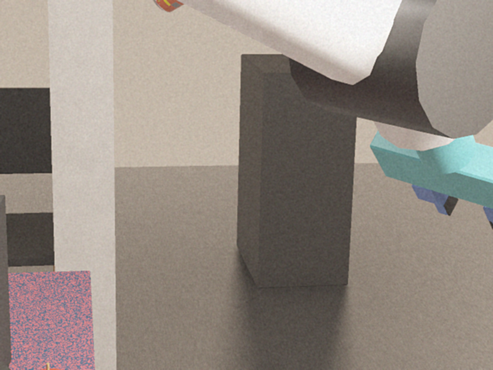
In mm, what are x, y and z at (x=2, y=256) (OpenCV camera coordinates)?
(-230, 67, 940)

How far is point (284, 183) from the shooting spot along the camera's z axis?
12.104ft

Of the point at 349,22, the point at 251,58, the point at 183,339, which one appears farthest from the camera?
the point at 251,58

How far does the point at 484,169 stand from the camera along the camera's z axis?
0.781 metres

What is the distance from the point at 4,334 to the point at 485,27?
54.7 centimetres

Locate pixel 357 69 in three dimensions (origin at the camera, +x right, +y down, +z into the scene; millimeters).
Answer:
(72, -75, 646)

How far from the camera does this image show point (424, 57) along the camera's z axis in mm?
620

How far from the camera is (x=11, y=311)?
111.5 cm

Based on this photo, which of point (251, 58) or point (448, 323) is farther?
point (251, 58)

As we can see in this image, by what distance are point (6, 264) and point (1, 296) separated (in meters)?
0.039

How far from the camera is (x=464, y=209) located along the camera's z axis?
16.081 ft

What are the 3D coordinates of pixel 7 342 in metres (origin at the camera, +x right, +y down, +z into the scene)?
(-0.232, 0.153, 0.968)

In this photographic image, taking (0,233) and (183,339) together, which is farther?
(183,339)

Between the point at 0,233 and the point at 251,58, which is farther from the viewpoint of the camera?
the point at 251,58

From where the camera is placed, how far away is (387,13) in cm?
62.9

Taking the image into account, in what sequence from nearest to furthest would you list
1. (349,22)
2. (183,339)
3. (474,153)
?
(349,22) → (474,153) → (183,339)

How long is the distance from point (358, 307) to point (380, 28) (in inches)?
120.25

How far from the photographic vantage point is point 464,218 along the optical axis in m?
4.747

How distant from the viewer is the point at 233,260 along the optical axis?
4.089 metres

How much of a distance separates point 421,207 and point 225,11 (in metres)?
4.405

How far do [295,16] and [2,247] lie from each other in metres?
0.454

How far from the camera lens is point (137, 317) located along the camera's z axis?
3.477 meters

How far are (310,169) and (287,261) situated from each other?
36.3 cm
